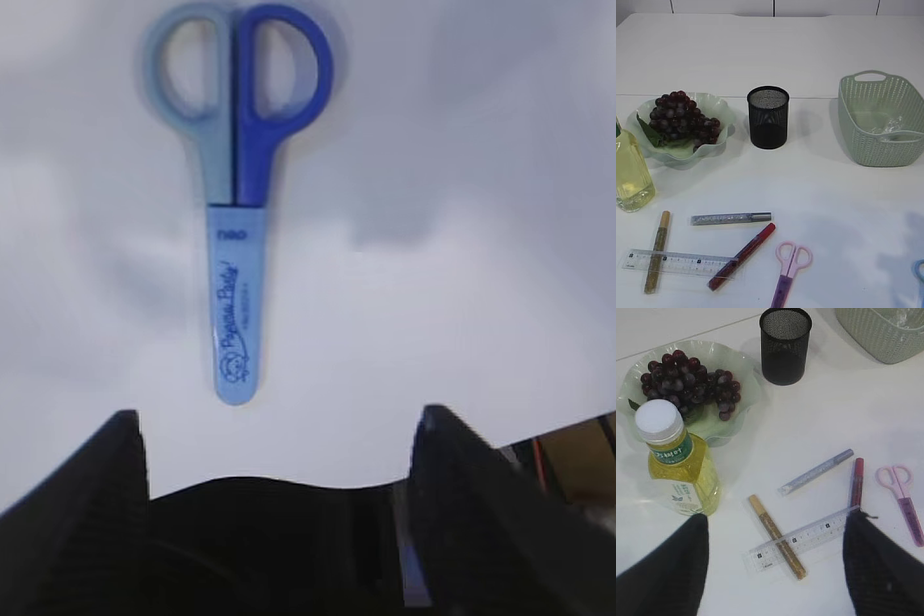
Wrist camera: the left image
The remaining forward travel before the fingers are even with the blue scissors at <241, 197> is 8.3 cm.
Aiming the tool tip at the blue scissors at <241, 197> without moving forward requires 0.8 cm left and 2.0 cm up.
